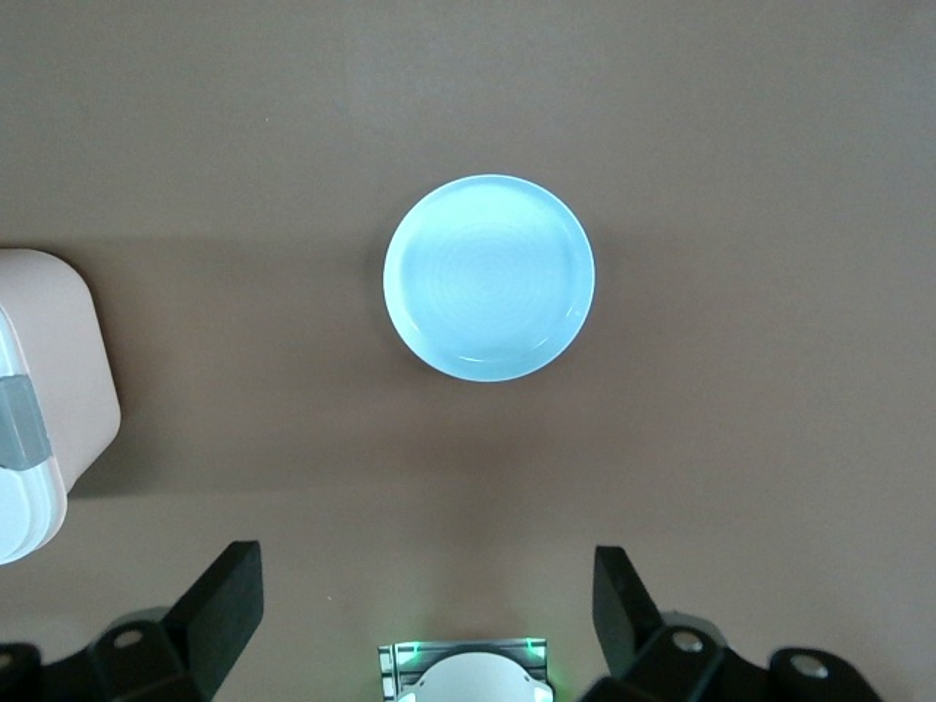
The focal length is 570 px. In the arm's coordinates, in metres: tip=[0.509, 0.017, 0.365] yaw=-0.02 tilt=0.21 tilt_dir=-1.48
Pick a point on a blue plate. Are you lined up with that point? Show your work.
Blue plate: at (489, 269)
Spot straight below the gripper: (445, 291)
Offset right in the picture: about 0.040 m
Offset up in the picture: about 0.019 m
Picture right, in the arm's axes = (cos(yaw), sin(yaw)) = (cos(-0.02), sin(-0.02)) = (1.000, -0.020)
Picture up, in the arm's axes = (-sin(yaw), cos(yaw)) = (0.020, 1.000)
Move = offset right * picture right + offset up * picture up = 0.040 * (1.000, -0.020) + 0.019 * (0.020, 1.000) = (0.040, 0.018) m
Target = tip + move = (0.509, 0.017) + (0.040, 0.018) = (0.549, 0.035) m
Distance to move = sqrt(0.040^2 + 0.018^2) = 0.044 m
Lined up (within 0.02 m)? 0.044 >= 0.02, so no
